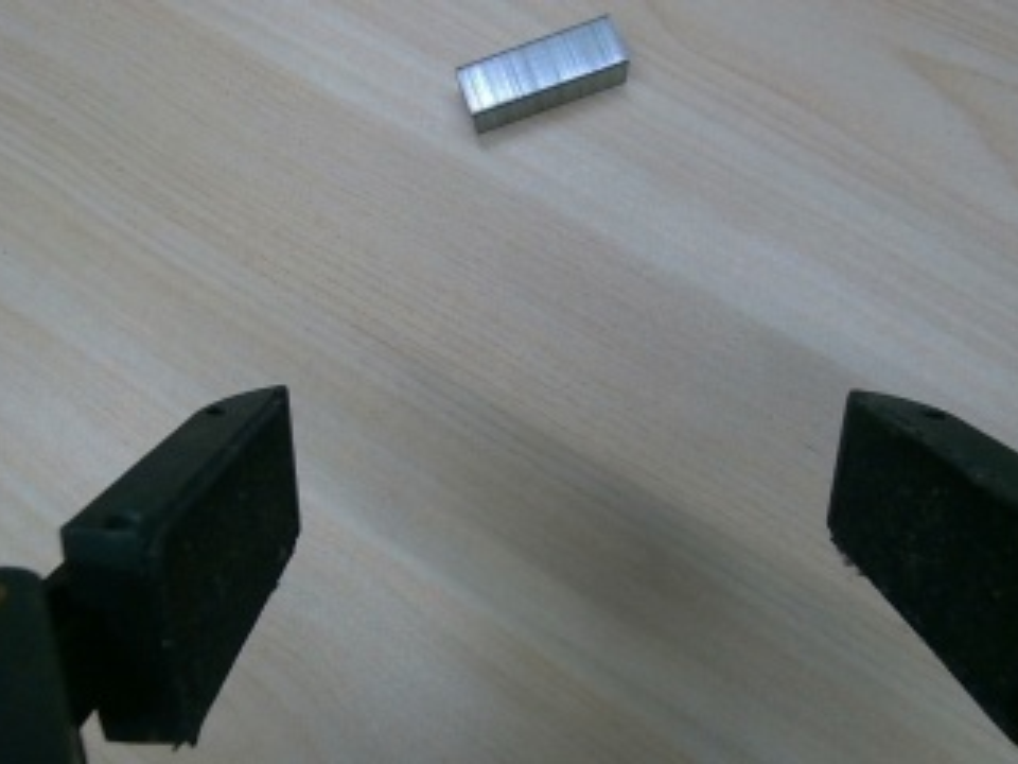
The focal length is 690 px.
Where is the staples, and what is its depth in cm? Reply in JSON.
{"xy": [542, 74], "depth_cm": 14.7}
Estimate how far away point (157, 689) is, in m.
0.066
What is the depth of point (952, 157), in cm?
14.5
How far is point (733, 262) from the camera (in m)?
0.146
